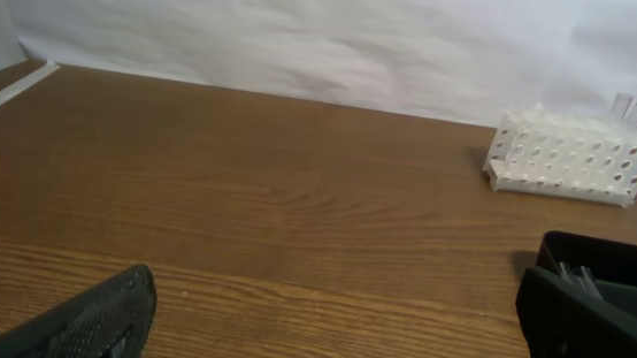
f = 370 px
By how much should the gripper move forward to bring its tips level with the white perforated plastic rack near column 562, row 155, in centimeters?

Approximately 33 centimetres.

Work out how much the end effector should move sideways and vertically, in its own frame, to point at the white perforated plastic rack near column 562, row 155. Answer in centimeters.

26 centimetres to the right / 12 centimetres down.

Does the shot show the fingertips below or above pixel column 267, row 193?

Below.

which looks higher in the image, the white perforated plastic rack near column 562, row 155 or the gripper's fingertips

The white perforated plastic rack near column 562, row 155.

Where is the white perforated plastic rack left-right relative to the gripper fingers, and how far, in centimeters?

26 centimetres to the right.

